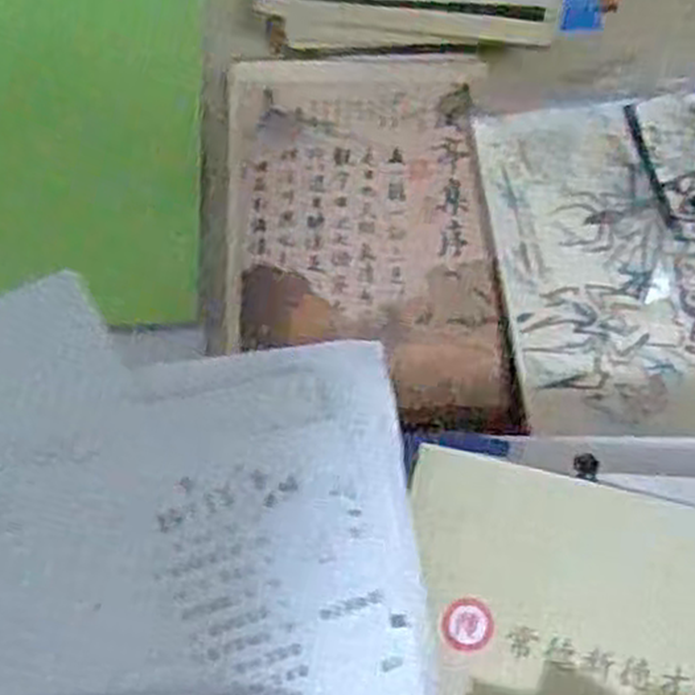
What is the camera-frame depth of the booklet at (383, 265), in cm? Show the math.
Edges: (406, 58), (406, 424)
Actual span across the line of sight ≈ 18.5 cm
Span in the image = 424 - 58 = 366 px
Focal length ≈ 990 px
Distance from the camera = focal length * actual span / span in the image = 990 * 18.5 / 366 = 50.0 cm
